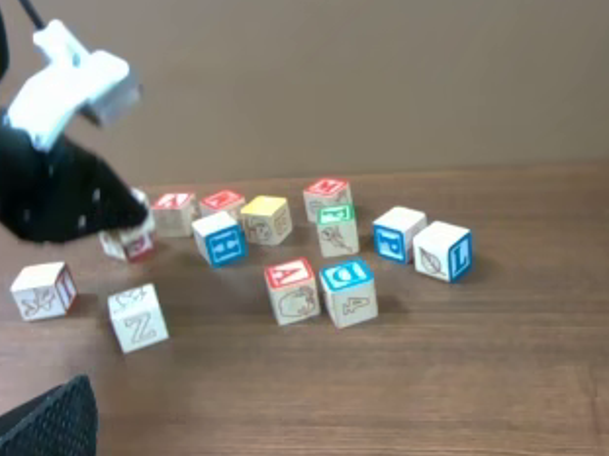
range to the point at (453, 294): 0.437 m
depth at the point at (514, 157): 0.606 m
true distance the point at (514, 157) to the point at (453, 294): 0.229 m
